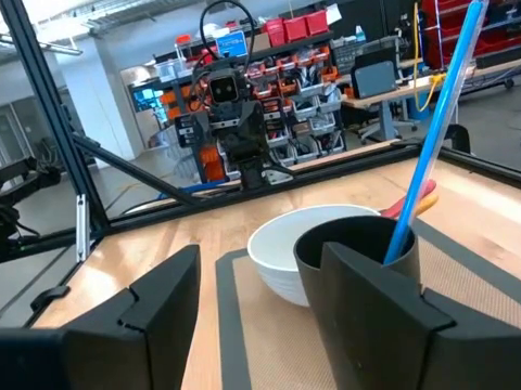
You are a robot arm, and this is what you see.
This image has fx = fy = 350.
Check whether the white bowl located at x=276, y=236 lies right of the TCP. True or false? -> true
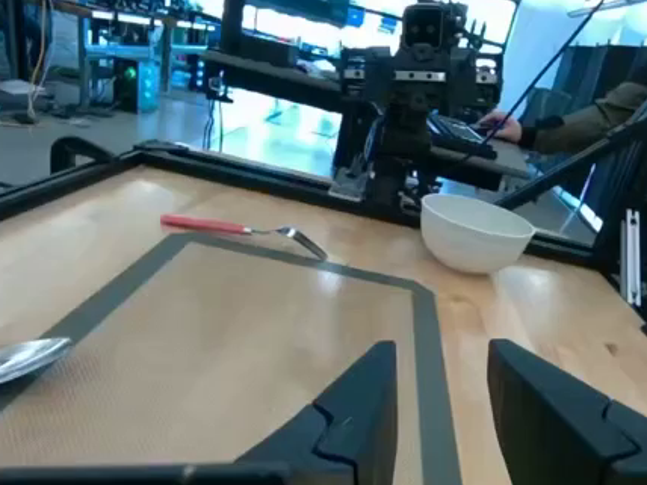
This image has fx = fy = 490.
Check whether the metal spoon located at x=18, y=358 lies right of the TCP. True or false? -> false
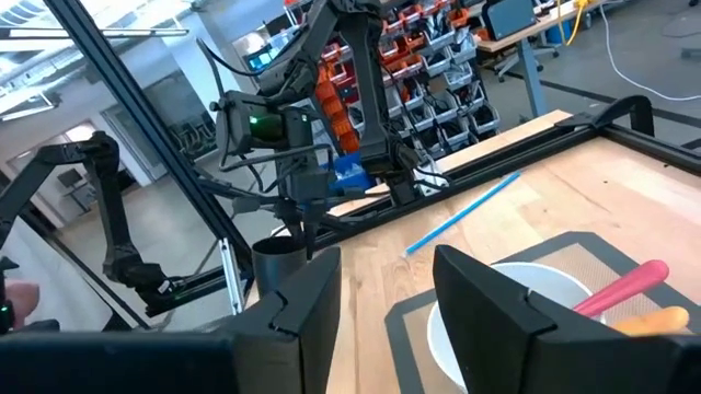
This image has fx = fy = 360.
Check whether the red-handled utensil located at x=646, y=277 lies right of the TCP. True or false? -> true
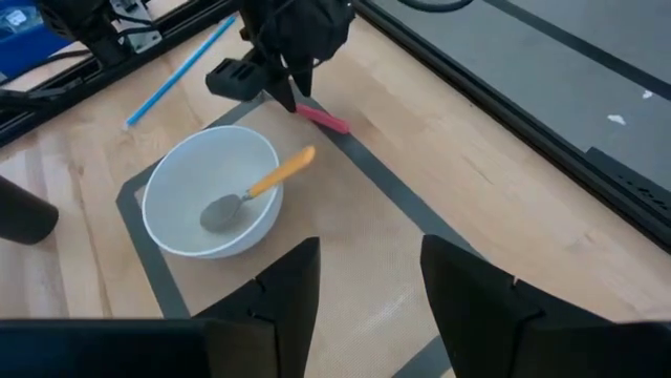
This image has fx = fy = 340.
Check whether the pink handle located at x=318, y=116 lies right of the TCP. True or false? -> false
